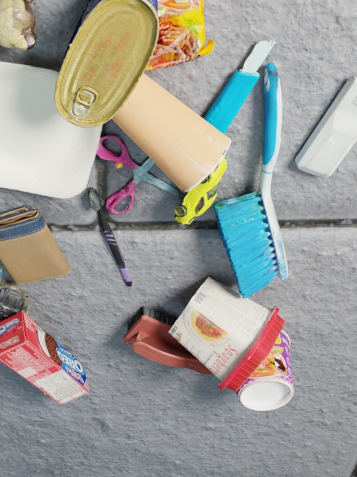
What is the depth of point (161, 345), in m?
0.892
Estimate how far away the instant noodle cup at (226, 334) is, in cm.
85.5
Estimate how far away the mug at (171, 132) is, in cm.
66.6
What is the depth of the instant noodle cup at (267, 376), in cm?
93.9
